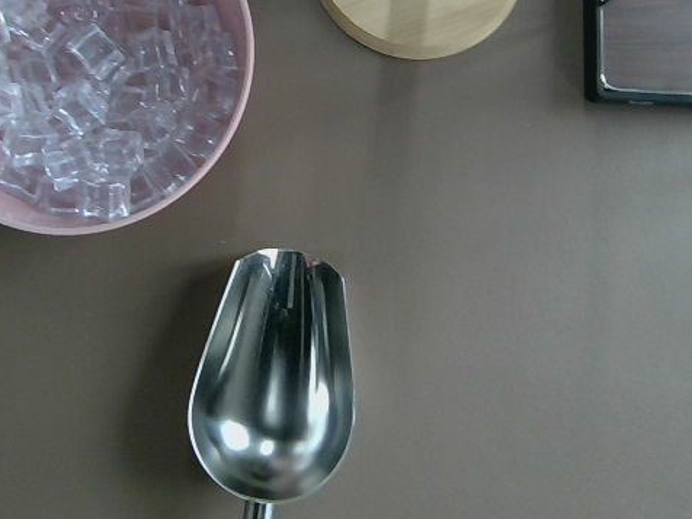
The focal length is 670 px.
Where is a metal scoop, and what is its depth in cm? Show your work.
Position in the image: (271, 406)
Endpoints: (192, 389), (352, 389)
Span in the image = 352 − 192 = 160 px
Physical span ≈ 9.6 cm
Depth = focal length × physical span / span in the image = 670 × 9.6 / 160 = 40.2 cm
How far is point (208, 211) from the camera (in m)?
0.45
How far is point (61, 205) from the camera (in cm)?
38.6
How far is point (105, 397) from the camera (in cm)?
43.2
